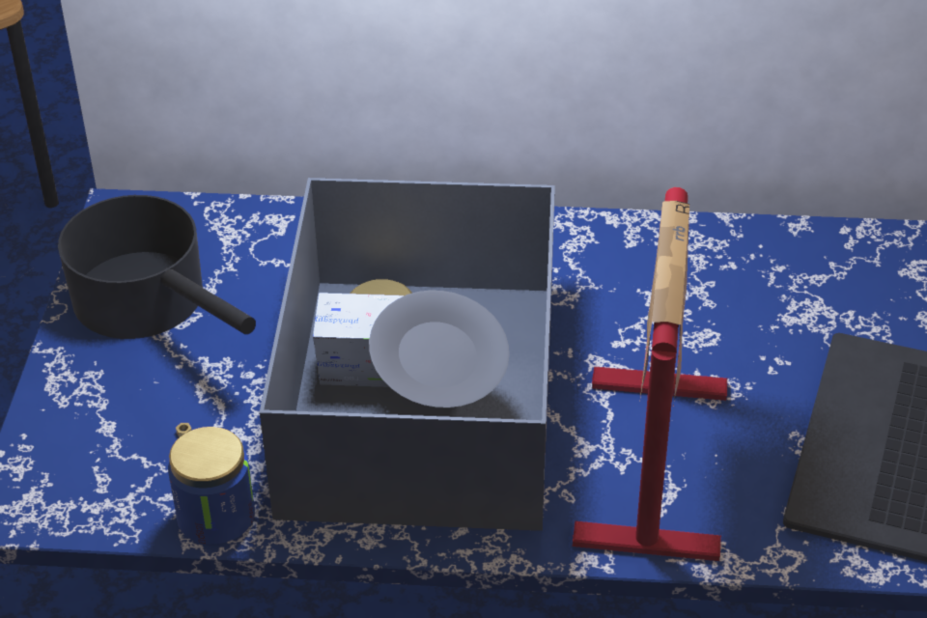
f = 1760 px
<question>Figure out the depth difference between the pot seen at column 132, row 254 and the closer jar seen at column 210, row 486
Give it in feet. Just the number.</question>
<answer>1.4</answer>
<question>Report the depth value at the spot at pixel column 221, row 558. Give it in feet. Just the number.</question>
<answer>6.3</answer>
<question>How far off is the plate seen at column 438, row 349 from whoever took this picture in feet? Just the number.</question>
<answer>6.6</answer>
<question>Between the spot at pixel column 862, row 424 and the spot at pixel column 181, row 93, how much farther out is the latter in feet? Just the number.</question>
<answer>1.0</answer>
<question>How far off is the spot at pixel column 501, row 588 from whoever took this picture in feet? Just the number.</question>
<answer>6.3</answer>
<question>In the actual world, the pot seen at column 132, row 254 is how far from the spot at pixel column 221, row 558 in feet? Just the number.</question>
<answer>1.8</answer>
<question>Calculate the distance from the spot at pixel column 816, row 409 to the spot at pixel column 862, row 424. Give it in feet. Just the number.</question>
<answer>0.2</answer>
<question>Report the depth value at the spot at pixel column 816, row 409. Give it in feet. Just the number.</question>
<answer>6.7</answer>
